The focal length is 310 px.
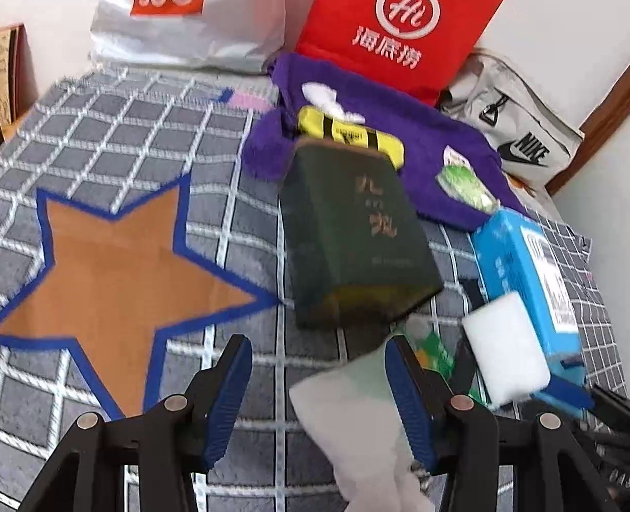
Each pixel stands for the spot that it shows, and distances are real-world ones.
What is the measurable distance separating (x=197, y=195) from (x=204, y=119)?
0.105 metres

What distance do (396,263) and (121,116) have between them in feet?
0.907

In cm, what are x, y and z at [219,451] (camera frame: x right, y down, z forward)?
(-2.6, 5.3, 7.0)

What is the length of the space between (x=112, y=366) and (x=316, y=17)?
0.429m

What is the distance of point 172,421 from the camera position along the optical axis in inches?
2.58

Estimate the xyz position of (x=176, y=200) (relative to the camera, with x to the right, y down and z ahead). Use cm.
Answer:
(-10.1, -4.1, 21.1)

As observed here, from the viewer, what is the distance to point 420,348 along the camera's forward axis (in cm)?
20.5

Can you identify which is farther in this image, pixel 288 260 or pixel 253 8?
pixel 253 8

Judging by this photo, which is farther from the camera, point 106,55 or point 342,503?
point 106,55

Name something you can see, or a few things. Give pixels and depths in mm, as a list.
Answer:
- grey checked bedspread [94,153]: 207 mm
- dark green tin box [354,235]: 171 mm

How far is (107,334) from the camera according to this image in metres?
0.147

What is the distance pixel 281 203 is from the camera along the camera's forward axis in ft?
0.793

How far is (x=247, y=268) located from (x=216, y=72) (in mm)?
277

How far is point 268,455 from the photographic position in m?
0.145

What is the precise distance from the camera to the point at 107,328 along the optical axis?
149 millimetres

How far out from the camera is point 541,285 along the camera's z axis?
235 mm

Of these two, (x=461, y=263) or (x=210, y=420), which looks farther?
(x=461, y=263)

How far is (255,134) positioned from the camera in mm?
235
